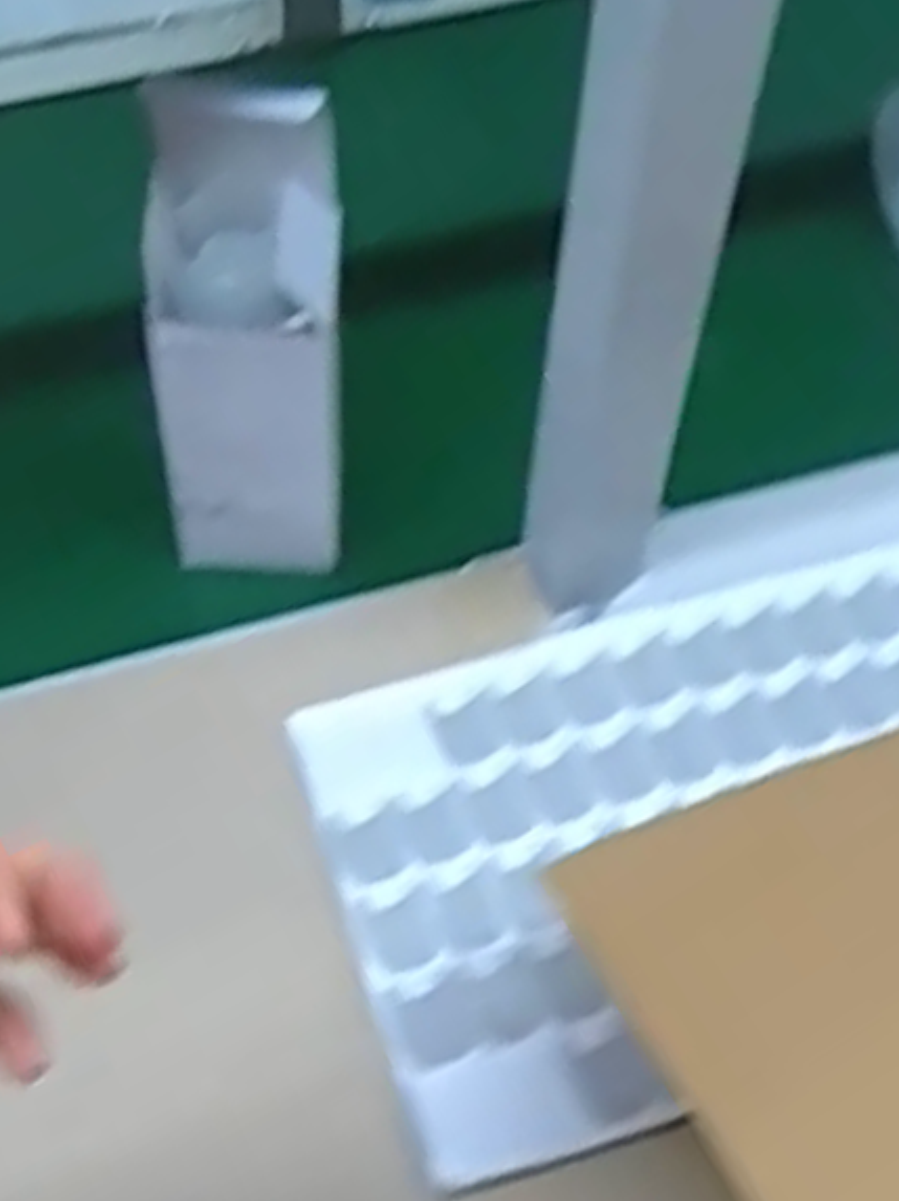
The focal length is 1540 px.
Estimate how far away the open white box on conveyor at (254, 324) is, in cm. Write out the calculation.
Endpoints: (242, 80), (239, 571)
Physical span ≈ 20.3 cm
Span in the image = sqrt((242 - 239)^2 + (571 - 80)^2) = 491 px
Distance = focal length * physical span / span in the image = 1540 * 20.3 / 491 = 63.7 cm
